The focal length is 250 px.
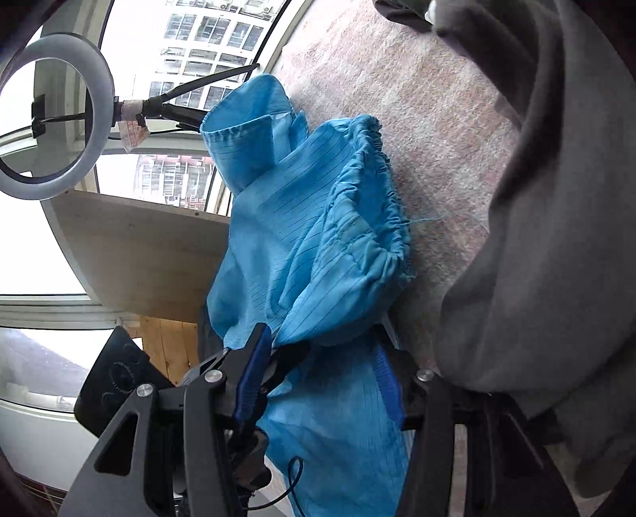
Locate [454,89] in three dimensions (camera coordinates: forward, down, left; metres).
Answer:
(0.106, -0.108, -0.085)

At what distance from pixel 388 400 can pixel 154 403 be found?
0.286ft

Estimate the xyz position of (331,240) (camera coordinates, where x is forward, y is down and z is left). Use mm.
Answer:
(103, -10, -6)

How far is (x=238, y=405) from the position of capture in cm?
6.8

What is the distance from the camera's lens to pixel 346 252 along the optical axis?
98 mm

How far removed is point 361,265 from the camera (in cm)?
9.4

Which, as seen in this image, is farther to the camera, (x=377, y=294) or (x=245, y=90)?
(x=245, y=90)

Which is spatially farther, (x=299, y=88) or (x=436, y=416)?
(x=299, y=88)

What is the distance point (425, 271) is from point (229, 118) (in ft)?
0.771

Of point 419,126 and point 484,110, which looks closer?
point 484,110

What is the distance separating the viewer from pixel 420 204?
140mm

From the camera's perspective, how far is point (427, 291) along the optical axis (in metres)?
0.139

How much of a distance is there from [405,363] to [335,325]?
0.110ft

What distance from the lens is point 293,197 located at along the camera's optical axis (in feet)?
0.522

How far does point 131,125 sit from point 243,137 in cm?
22.7

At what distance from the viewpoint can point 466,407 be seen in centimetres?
6.4

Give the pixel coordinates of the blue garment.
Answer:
(318, 238)

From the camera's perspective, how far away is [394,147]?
0.152m
